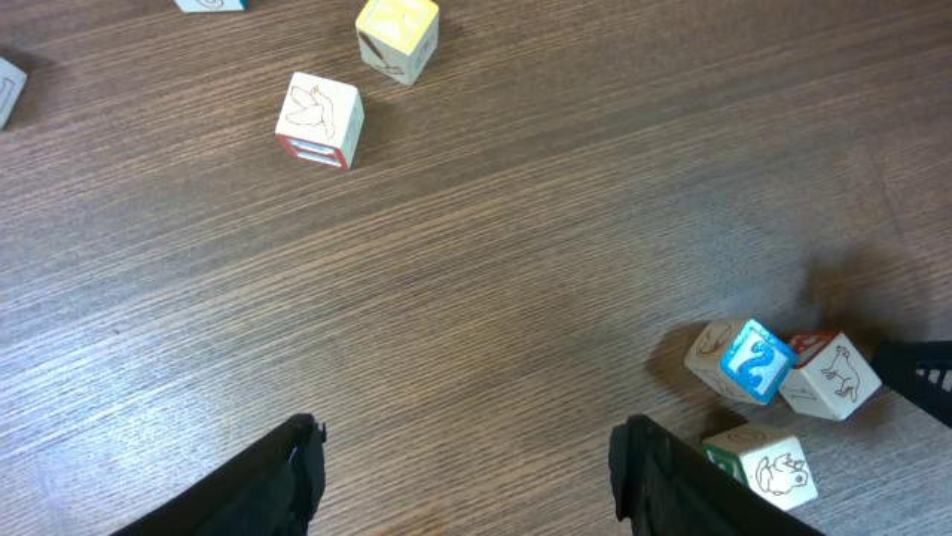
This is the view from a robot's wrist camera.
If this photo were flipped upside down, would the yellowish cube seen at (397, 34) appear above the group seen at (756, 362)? No.
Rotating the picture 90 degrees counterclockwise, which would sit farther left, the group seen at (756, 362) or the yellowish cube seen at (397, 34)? The yellowish cube.
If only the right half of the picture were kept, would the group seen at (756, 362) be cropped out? No.
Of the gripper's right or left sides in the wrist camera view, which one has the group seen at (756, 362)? Right.
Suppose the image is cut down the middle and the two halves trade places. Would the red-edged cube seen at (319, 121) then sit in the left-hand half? No.
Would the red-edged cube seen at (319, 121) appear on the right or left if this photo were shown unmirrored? Left.
